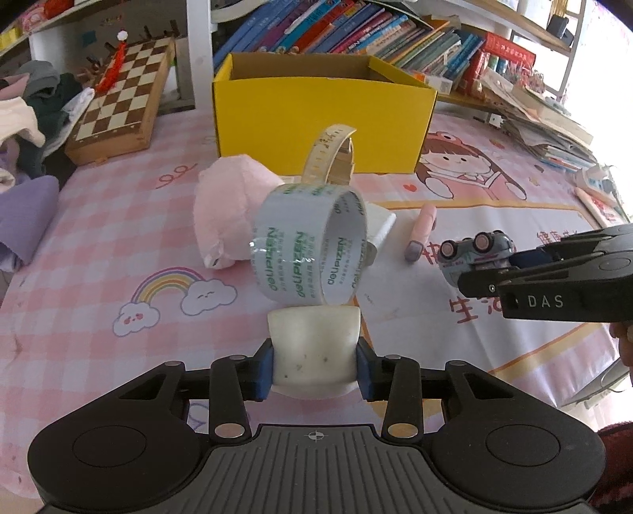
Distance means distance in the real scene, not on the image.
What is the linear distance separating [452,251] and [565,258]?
0.299 ft

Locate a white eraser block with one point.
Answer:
[315, 348]

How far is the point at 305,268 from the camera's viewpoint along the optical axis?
158 millimetres

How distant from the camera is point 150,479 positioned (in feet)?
0.131

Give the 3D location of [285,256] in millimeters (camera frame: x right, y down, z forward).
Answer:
(-18, -9, 159)

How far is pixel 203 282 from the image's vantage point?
0.223 m

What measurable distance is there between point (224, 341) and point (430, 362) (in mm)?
146

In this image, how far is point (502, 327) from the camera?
21.5 centimetres

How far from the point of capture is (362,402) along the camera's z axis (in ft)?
0.572

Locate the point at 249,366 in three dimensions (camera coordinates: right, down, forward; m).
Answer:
(-0.025, 0.034, 0.101)

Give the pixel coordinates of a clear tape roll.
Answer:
(311,247)

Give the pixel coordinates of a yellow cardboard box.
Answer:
[323,123]

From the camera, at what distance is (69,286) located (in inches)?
8.09

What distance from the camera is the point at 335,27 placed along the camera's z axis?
45.7 centimetres

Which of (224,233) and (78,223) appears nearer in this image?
(224,233)

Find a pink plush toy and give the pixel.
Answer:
[228,208]

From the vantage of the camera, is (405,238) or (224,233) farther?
(405,238)

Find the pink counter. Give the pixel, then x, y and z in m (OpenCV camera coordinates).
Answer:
[99, 245], at (-0.221, -0.027, 0.239)

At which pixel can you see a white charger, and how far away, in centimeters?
(380, 225), 24.1 centimeters

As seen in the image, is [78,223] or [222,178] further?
[78,223]

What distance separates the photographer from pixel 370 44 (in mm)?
495

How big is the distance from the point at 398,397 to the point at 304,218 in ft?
0.349

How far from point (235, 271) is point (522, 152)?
2.079 ft
